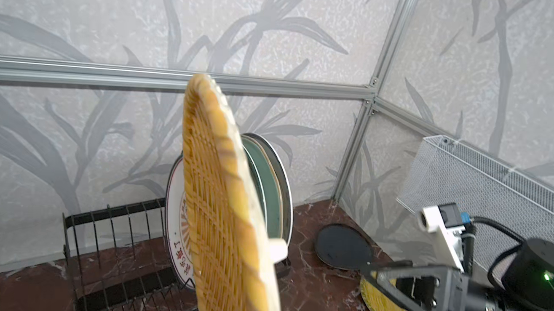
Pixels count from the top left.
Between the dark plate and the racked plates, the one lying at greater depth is the dark plate.
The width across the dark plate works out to 7.4 inches.
